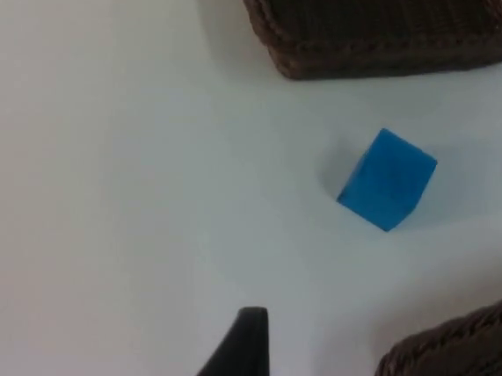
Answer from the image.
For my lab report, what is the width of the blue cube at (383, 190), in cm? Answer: 5.1 centimetres
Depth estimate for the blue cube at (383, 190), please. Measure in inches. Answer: 15.6 inches
